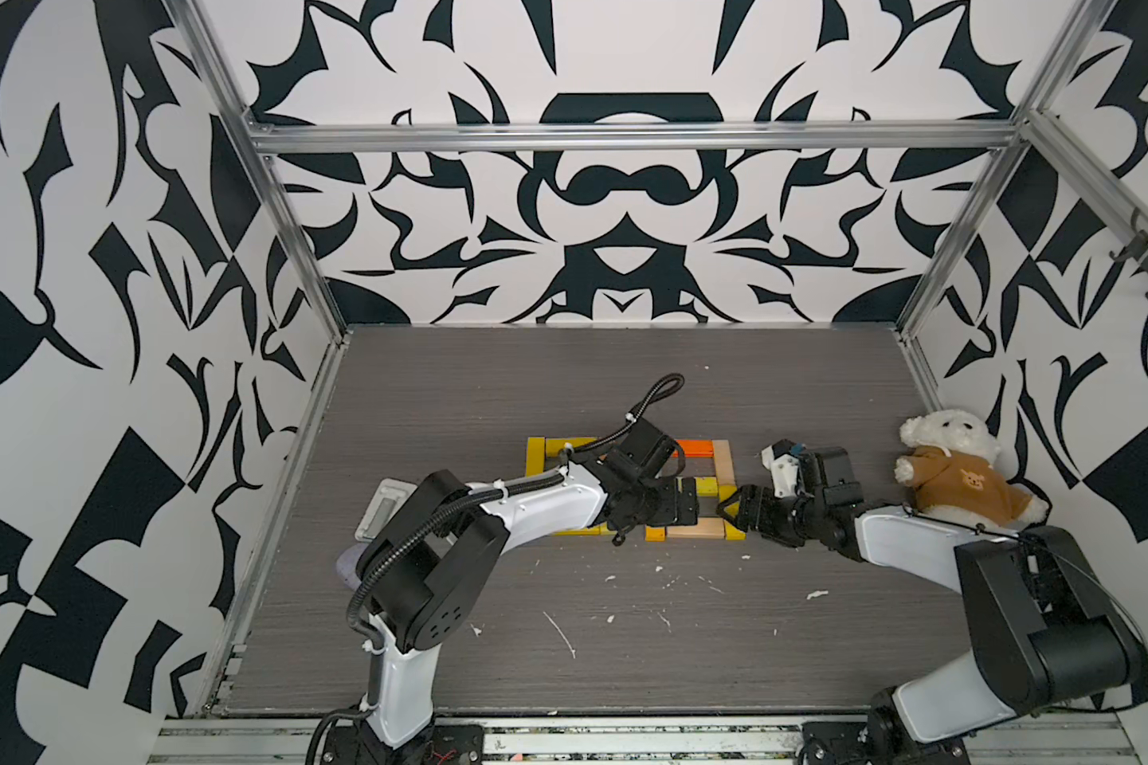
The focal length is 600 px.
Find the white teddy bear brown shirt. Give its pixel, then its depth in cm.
(950, 460), 94.3 cm
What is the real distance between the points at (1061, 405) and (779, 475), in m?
0.42
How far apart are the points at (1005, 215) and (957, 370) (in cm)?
28.5
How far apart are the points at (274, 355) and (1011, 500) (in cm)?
122.5
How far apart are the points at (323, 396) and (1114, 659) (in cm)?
118.9
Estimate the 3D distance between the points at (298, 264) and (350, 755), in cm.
80.7
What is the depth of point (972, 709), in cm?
54.9
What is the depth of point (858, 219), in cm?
109.3
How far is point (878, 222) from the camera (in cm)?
109.7
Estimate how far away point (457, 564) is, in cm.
49.7
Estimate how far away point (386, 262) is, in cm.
114.7
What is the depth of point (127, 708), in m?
0.72
